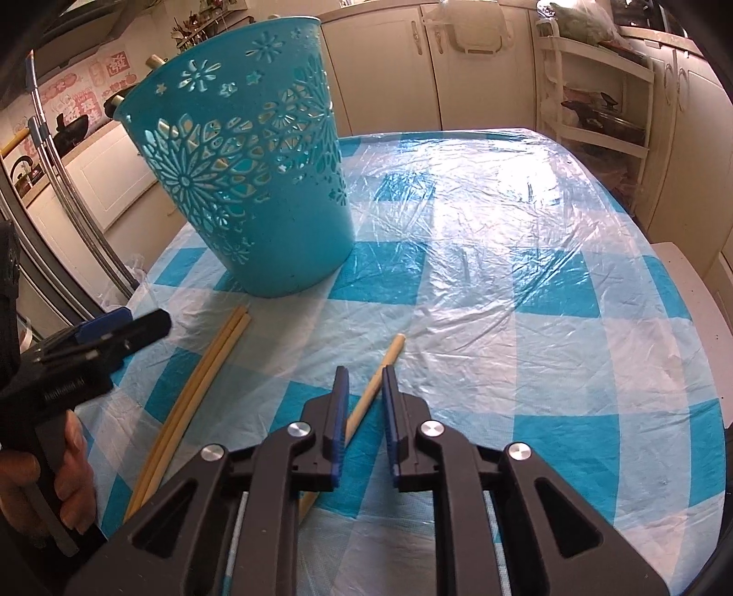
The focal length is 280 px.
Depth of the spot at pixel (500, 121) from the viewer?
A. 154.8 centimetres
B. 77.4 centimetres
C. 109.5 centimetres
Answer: B.
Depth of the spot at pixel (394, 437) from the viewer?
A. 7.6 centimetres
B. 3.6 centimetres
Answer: A.
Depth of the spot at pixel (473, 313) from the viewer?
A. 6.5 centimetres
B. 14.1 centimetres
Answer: B.
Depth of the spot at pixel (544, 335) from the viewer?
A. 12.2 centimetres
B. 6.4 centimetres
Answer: A.
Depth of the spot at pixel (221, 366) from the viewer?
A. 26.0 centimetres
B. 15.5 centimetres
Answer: B.
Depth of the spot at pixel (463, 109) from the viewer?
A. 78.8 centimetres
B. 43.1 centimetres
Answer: A.
